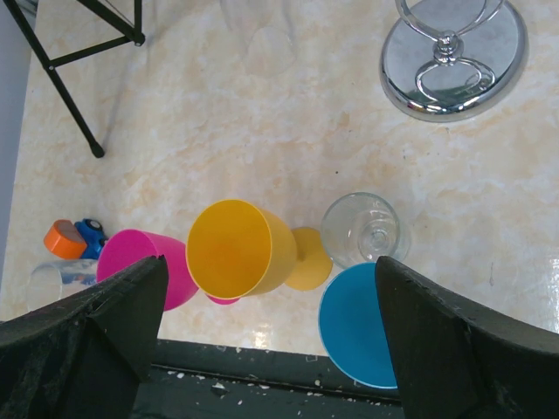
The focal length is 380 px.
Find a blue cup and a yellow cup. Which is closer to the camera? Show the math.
Blue cup: pixel (350, 323), depth ≈ 26.8 cm
Yellow cup: pixel (243, 252), depth ≈ 34.8 cm
Depths: 26.8 < 34.8
Closer to the camera: blue cup
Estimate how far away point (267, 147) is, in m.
0.50
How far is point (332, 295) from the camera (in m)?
0.27
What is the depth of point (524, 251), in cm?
35.8
